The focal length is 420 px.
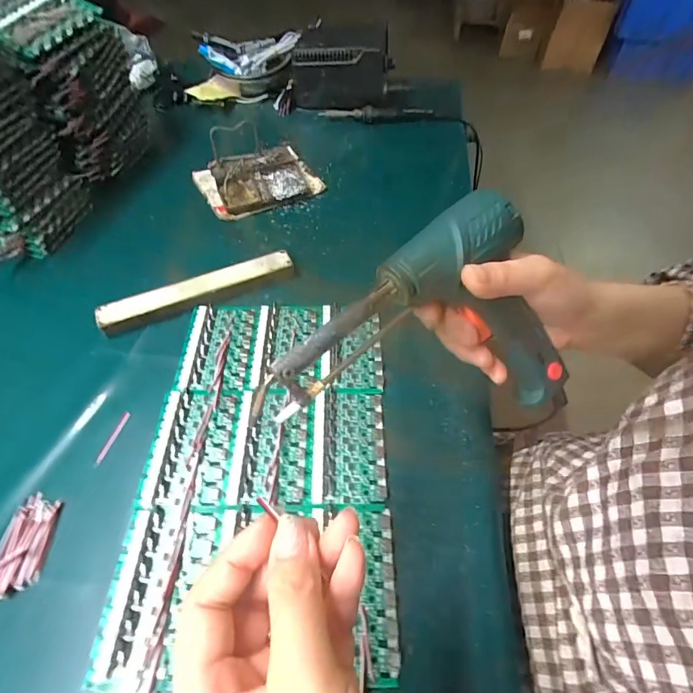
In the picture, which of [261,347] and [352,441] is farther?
[261,347]

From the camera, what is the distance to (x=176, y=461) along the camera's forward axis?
0.33m

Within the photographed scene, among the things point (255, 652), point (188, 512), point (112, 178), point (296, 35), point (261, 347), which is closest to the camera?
point (255, 652)

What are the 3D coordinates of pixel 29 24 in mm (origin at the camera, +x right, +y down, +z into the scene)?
(-328, -333, 432)

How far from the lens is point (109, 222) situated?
1.736 ft

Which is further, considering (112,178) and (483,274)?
(112,178)

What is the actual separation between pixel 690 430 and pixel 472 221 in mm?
156

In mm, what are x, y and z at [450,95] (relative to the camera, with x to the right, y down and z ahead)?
(175, -422, 700)

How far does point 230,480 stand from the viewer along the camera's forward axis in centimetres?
32.2

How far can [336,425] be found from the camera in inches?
13.80

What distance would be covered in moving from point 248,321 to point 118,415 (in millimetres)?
142

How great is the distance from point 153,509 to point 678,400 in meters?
0.34

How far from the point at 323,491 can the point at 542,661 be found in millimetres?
184

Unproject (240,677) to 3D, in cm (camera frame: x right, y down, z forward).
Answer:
(-3.9, 12.3, 15.5)

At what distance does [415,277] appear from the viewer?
23.3 cm

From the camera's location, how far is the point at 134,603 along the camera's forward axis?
27.0 centimetres

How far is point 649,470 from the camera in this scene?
0.22 metres

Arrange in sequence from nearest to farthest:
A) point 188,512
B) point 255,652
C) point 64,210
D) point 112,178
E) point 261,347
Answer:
point 255,652, point 188,512, point 261,347, point 64,210, point 112,178

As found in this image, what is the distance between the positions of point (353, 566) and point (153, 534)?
19.1 centimetres

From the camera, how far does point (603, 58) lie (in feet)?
6.91

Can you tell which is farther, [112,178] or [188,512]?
[112,178]

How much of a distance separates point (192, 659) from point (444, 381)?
28.1 centimetres

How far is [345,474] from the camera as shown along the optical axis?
326mm
